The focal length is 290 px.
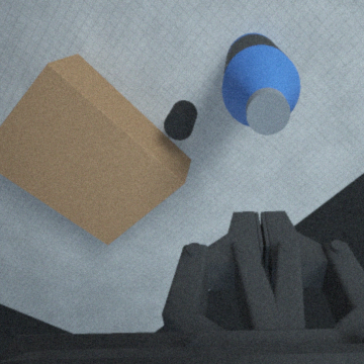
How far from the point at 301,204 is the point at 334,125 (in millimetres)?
146

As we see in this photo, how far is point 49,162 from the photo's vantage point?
40.5 cm

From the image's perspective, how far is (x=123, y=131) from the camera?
1.197 feet

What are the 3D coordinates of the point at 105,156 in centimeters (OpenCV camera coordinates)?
(-9.3, -3.2, 38.7)

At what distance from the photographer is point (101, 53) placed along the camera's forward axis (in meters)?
0.391

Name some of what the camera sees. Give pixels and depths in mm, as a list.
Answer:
- box (86,151): 388 mm
- bottle (256,76): 209 mm
- cylinder (181,120): 362 mm

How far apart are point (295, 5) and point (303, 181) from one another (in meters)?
0.246

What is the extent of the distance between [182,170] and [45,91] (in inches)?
7.12

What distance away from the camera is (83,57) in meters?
0.398

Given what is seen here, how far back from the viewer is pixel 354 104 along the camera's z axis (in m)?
0.363

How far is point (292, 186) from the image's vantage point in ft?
1.464

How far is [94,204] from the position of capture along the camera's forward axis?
1.419ft

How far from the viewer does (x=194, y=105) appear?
0.404 metres

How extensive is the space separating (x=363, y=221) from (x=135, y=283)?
1066mm

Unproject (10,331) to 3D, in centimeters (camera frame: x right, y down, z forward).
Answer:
(-101.4, 90.7, 197.6)
